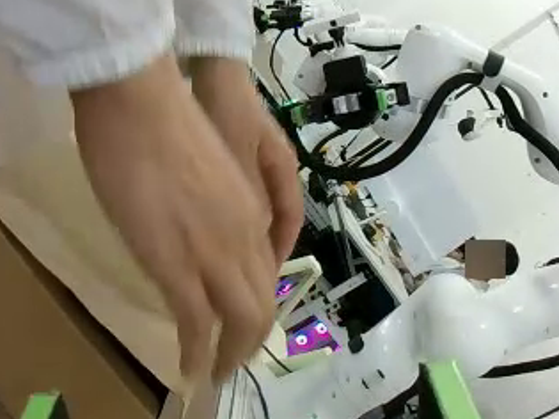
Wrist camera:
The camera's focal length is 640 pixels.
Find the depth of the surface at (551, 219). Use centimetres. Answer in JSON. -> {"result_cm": 385.2}
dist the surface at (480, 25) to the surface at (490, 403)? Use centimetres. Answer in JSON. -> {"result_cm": 229.1}
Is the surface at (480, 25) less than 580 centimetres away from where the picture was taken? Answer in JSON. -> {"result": true}
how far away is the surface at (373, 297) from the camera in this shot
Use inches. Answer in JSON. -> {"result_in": 119.0}
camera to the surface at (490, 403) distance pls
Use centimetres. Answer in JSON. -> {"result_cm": 307.8}
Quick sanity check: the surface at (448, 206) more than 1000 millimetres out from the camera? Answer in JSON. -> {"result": true}
